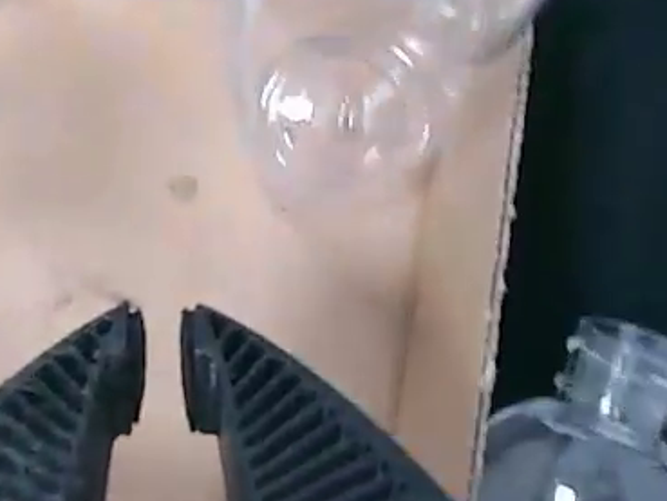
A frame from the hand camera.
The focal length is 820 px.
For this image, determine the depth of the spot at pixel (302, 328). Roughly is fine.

7in

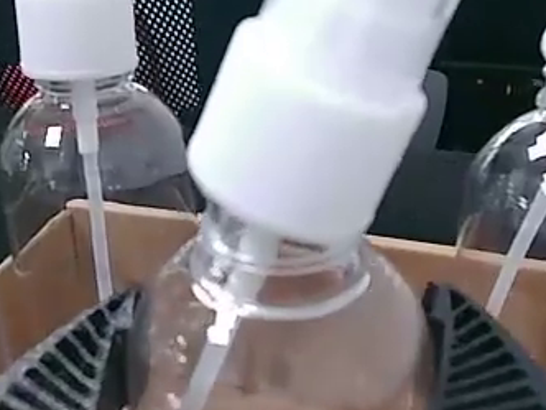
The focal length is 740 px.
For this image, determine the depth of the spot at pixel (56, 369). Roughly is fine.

4in

